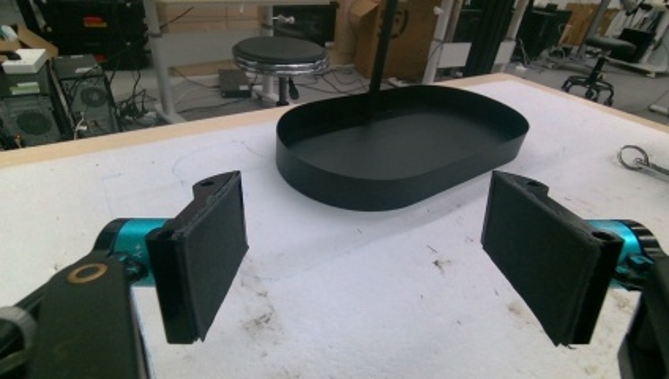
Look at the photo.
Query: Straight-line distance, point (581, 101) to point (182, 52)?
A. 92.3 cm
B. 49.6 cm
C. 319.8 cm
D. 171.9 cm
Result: D. 171.9 cm
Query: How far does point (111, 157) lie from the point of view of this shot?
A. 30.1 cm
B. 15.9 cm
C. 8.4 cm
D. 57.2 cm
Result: A. 30.1 cm
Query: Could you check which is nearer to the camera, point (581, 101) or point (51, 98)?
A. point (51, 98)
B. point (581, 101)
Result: B. point (581, 101)
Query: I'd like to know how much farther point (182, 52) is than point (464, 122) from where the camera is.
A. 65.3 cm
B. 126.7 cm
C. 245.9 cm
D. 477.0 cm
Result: B. 126.7 cm
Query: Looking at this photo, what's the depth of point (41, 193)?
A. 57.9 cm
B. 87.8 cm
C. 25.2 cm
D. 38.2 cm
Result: C. 25.2 cm
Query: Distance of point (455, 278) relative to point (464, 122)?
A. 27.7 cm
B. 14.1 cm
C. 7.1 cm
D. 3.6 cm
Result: A. 27.7 cm
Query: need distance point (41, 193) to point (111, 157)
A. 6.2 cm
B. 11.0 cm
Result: A. 6.2 cm
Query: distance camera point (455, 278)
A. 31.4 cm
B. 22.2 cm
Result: B. 22.2 cm
